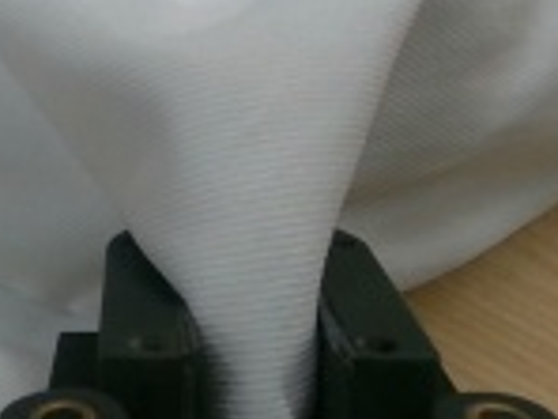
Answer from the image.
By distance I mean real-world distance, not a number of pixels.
> Calculate the distance from the spot at pixel (73, 107) to the spot at pixel (209, 296).
That's roughly 1.1 inches.
> Answer this for the image: the spot at pixel (529, 145) closer to the camera than the spot at pixel (209, 296)? Write 1 for yes and 0 for no.
0
> depth check: the spot at pixel (503, 81) vs the spot at pixel (318, 239), which is farther
The spot at pixel (503, 81) is the more distant one.
> The spot at pixel (246, 209): less than 1.8 inches from camera? Write 1 for yes and 0 for no.
0
> How much distance separates the camera from the spot at pixel (16, 62)?
About 3.8 inches.
> Need depth of the spot at pixel (73, 107) from the camera.
The camera is 3.7 inches from the spot at pixel (73, 107).
